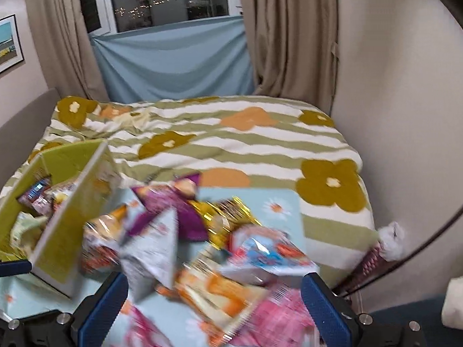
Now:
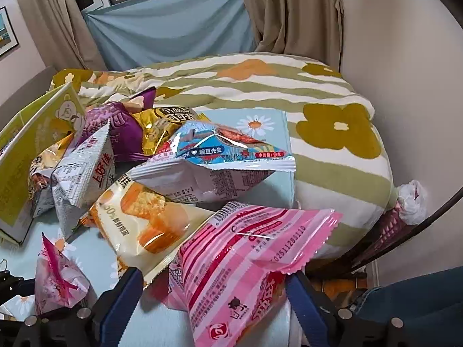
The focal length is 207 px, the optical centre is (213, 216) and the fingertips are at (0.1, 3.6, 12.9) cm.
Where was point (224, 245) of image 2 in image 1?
[284, 313]
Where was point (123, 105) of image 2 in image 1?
[179, 191]
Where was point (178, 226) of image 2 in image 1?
[248, 300]
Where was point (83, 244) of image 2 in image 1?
[155, 307]
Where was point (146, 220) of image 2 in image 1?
[227, 298]
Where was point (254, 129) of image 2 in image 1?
[276, 212]
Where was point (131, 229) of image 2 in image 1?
[219, 304]
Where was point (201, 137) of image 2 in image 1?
[264, 249]
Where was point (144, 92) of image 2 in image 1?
[190, 175]
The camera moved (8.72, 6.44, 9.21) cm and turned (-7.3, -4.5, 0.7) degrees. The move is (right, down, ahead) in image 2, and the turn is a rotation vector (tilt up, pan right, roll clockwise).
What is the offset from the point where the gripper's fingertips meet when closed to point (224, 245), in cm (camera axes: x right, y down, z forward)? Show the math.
In image 1: (284, 313)
Lens distortion: too large to triangulate
Depth by eye ≈ 10.8 cm
Right of the camera = (x − centre x) × depth ÷ focal length = (224 − 213) × 10.8 ÷ 207 = 0.6 cm
Down from the camera = (y − centre y) × depth ÷ focal length = (245 − 216) × 10.8 ÷ 207 = 1.5 cm
From the fingertips = (right, down, depth) − fingertips = (0.6, 1.5, 10.8) − (0.1, 3.6, 12.9) = (0.5, -2.1, -2.1) cm
Between the fingers? no
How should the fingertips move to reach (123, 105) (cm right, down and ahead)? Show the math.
In image 1: (179, 191)
Lens distortion: too large to triangulate
Depth by eye ≈ 22.0 cm
Right of the camera ≈ -11.6 cm
Down from the camera ≈ -14.4 cm
From the fingertips = (right, down, depth) − fingertips = (-11.6, -14.4, 22.0) − (0.1, 3.6, 12.9) = (-11.7, -18.0, 9.1) cm
Between the fingers? no
